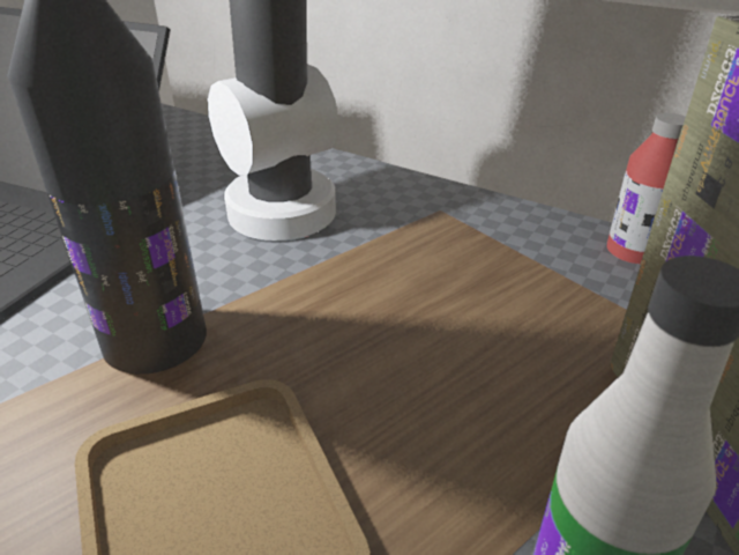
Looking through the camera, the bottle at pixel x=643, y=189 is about 58.7 cm away.
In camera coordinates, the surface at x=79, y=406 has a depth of 47.0 cm.
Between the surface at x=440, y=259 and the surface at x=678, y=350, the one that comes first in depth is the surface at x=678, y=350.
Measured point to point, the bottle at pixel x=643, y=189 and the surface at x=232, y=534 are 47.1 cm apart.
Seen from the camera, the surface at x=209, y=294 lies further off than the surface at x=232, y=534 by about 20.7 cm.
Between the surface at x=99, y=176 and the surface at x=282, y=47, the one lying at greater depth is the surface at x=282, y=47.
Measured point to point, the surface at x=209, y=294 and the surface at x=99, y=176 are 20.7 cm apart.
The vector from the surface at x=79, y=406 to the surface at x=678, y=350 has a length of 42.4 cm.
